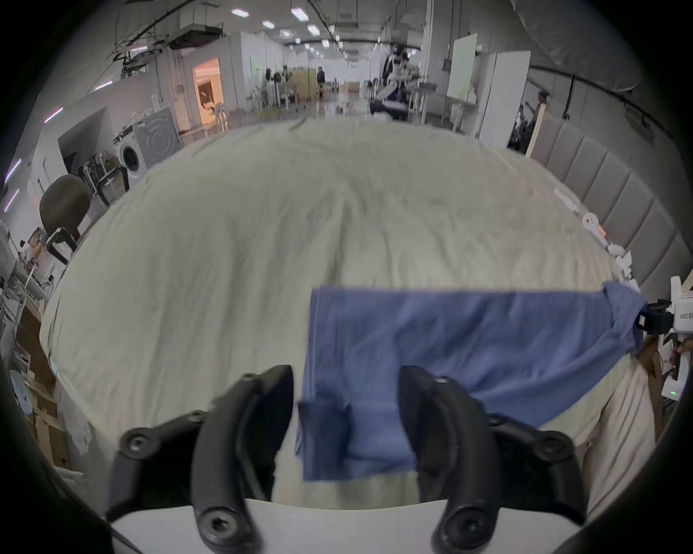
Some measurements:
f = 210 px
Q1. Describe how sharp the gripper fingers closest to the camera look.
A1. The gripper fingers in the foreground look blurry and out of focus.

Q2. How far is the surface at 369,370 away from the point near 468,344? Give it in millimetres. Number only.
A2. 86

Q3. What's the distance from my viewpoint to the point near 468,344? Give it in millimetres. Number only.
A3. 147

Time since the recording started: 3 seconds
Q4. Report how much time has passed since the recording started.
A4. 3 seconds have passed since the recording started.

Q5. Which is closer: the surface at 294,159, the surface at 474,131?
A5. surface at 294,159

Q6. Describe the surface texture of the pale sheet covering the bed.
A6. Wrinkled, with soft creases

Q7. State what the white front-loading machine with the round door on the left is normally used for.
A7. Washing or drying clothes

Q8. Which one is farther, camera-wise: the surface at 369,370 or the surface at 418,224?
A8. surface at 418,224

